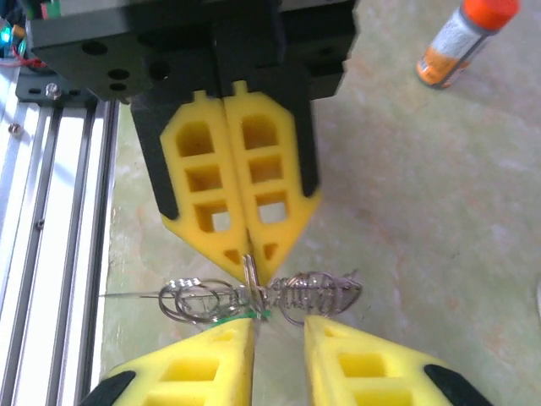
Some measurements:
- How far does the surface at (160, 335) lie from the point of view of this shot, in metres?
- 0.261 m
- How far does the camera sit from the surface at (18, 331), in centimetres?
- 24.8 cm
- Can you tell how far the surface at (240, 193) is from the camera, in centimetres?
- 10.3 cm
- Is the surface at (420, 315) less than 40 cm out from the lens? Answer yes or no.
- Yes
